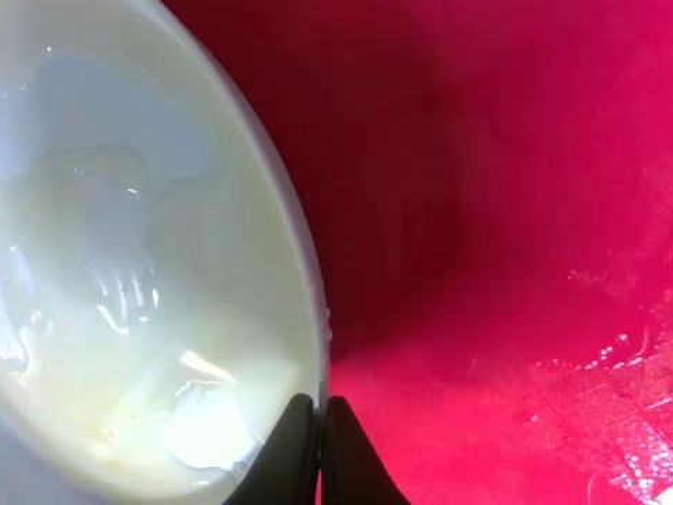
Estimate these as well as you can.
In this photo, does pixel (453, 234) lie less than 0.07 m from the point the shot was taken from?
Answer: No.
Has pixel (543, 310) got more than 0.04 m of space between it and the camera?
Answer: Yes.
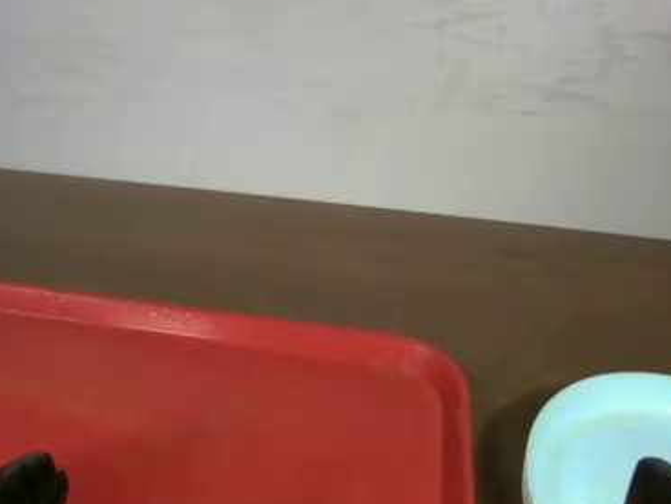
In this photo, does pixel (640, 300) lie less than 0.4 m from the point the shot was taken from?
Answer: No.
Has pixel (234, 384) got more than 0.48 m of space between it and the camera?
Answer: No.
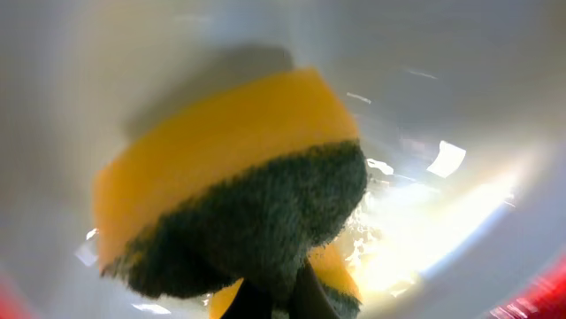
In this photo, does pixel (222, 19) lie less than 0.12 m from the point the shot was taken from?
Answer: Yes.
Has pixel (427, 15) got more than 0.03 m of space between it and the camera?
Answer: Yes.
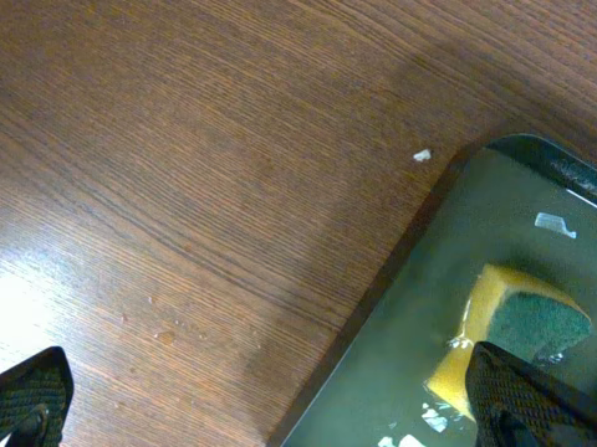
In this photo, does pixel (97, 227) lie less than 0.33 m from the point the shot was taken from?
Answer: Yes.
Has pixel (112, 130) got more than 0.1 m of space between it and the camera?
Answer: Yes.
